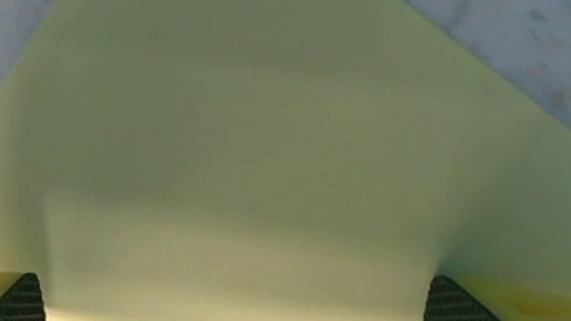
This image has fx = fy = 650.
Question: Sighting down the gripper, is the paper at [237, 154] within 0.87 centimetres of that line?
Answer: No

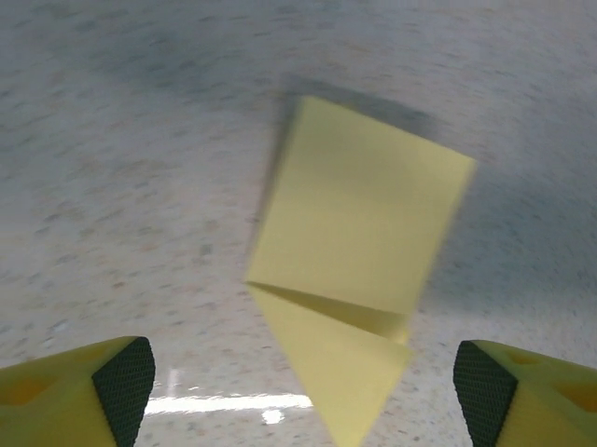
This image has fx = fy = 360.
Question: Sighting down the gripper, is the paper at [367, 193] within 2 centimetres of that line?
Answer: No

